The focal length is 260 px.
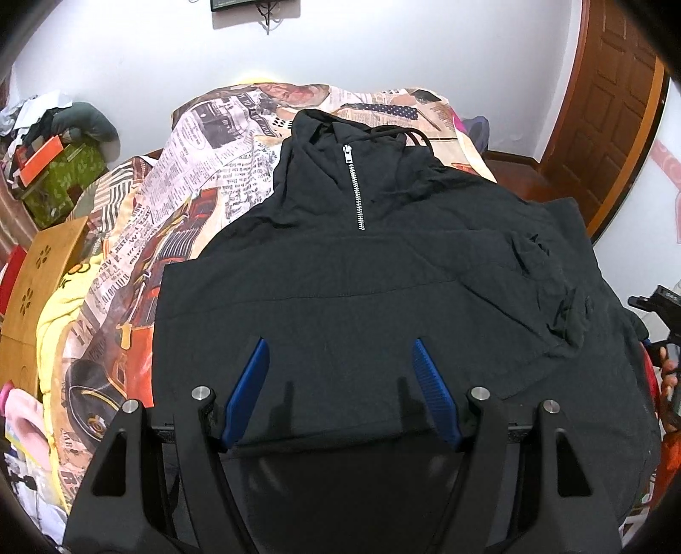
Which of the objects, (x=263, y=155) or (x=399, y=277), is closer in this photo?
(x=399, y=277)

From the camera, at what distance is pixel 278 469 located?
139mm

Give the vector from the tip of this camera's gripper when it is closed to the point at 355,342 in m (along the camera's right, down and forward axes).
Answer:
(0.011, 0.018, 0.070)

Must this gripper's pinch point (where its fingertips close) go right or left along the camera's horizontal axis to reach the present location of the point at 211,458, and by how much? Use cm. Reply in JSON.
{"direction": "left", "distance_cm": 3.3}

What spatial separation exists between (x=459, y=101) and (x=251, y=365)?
1.784 m

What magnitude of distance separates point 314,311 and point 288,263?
6.3 centimetres

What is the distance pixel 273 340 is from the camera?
0.207m

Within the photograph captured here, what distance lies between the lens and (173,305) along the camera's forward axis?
0.837ft

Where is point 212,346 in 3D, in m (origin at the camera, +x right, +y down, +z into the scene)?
(-0.117, 0.064, 0.210)

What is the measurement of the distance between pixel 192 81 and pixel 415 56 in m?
1.172

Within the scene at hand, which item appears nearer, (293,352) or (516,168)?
(293,352)

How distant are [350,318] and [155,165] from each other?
481 mm

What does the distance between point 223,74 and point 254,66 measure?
0.162m

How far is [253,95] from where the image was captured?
1.601ft

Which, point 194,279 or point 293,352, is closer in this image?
point 293,352

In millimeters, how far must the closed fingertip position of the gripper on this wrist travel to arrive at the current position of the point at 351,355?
69

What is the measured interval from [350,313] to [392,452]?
0.385 ft

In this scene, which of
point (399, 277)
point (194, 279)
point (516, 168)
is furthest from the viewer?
point (516, 168)

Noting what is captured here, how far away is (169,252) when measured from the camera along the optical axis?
1.093ft

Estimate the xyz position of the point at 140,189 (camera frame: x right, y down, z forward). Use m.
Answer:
(-0.400, -0.171, 0.387)

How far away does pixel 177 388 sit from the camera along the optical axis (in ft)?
0.630

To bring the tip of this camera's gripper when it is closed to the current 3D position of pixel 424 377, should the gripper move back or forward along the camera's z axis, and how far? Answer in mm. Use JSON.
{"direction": "back", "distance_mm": 31}

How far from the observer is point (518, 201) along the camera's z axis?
275mm

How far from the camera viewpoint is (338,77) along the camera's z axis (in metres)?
1.077

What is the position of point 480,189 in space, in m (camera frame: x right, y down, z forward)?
(0.175, -0.108, 0.283)

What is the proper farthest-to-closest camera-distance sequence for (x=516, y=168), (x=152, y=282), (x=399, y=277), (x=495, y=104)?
1. (x=516, y=168)
2. (x=495, y=104)
3. (x=152, y=282)
4. (x=399, y=277)

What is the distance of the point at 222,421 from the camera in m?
0.065
